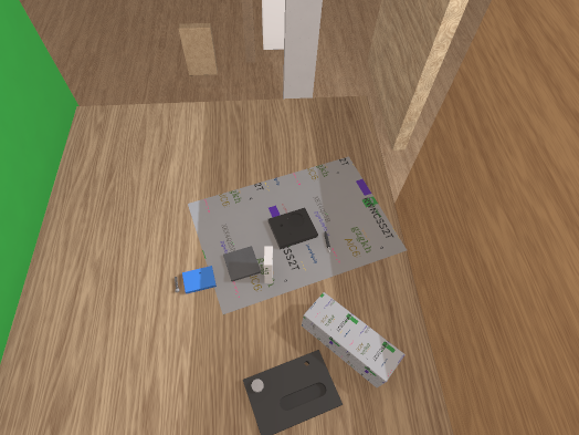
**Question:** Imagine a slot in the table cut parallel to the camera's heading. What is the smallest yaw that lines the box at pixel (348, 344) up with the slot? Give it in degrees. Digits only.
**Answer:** 53

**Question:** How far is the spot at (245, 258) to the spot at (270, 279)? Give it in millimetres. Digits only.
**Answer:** 81

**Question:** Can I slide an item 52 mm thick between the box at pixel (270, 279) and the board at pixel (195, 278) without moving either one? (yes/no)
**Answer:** Yes.

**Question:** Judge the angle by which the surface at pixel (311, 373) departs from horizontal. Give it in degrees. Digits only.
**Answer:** 0

